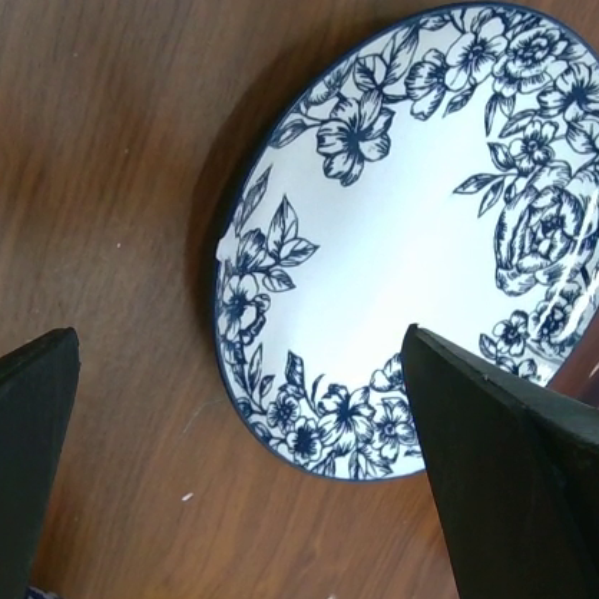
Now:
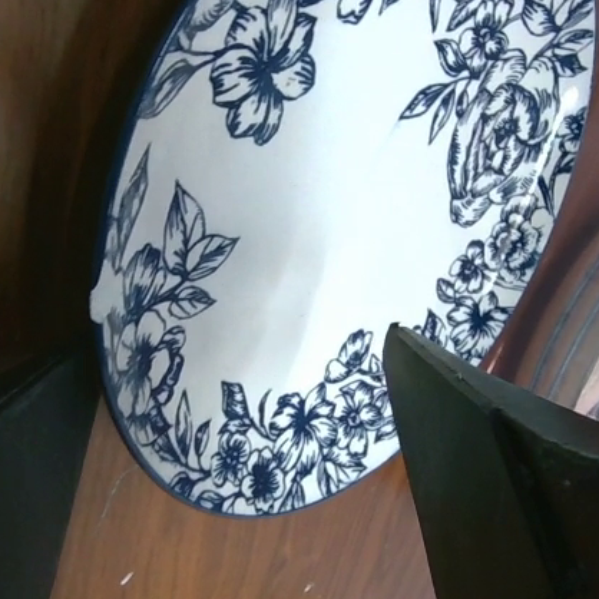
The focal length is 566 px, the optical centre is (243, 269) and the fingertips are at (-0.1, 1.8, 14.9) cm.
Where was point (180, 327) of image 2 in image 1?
[267, 296]
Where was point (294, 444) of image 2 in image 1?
[335, 428]
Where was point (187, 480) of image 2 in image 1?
[248, 406]
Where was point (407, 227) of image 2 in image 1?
[454, 279]
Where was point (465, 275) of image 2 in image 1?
[507, 339]
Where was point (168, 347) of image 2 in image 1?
[256, 306]
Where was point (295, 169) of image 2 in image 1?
[367, 210]
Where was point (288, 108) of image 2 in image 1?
[367, 166]
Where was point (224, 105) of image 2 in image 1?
[323, 154]
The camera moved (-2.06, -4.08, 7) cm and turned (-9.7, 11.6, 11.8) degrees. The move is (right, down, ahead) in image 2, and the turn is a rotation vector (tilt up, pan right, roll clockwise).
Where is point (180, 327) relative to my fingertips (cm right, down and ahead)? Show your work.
Same point in image 1: (267, 296)
Lens distortion: small
With the camera's turn undone = (267, 296) rotated by (9.7, -11.6, -11.8) degrees = (147, 206)
Shift in y = 206 − 327 = -121 px
Pixels from centre = 206 − 269 = -63 px
Depth = (focal length × move down − pixels from centre × move ahead) / shift = (566 × (-4.08) − (-63) × 7) / (-121) = (-2309.28 − (-441)) / (-121) = -1868.28 / (-121) = 15.4 cm
Right of the camera = (x − centre x) × depth / focal length = (180 − 243) × 15.4 / 566 = -1.7 cm
Down from the camera = (y − centre y) × depth / focal length = (327 − 269) × 15.4 / 566 = 1.6 cm
Offset = (right, down, depth) − fingertips = (-1.7, 1.6, 15.4) − (-0.1, 1.8, 14.9) = (-1.6, -0.2, 0.5) cm
Is that point where the fingertips would close? maybe
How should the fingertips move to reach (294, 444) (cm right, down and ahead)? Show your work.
Same point in image 1: (335, 428)
Lens distortion: small
With the camera's turn undone = (335, 428) rotated by (9.7, -11.6, -11.8) degrees = (239, 318)
Shift in y = 318 − 444 = -126 px
Pixels from centre = 318 − 269 = 49 px
Depth = (focal length × move down − pixels from centre × move ahead) / shift = (566 × (-4.08) − 49 × 7) / (-126) = (-2309.28 − 343) / (-126) = -2652.28 / (-126) = 21.0 cm
Right of the camera = (x − centre x) × depth / focal length = (294 − 243) × 21.0 / 566 = 1.9 cm
Down from the camera = (y − centre y) × depth / focal length = (444 − 269) × 21.0 / 566 = 6.5 cm
Offset = (right, down, depth) − fingertips = (1.9, 6.5, 21.0) − (-0.1, 1.8, 14.9) = (2.0, 4.7, 6.1) cm
Is that point where the fingertips would close? no
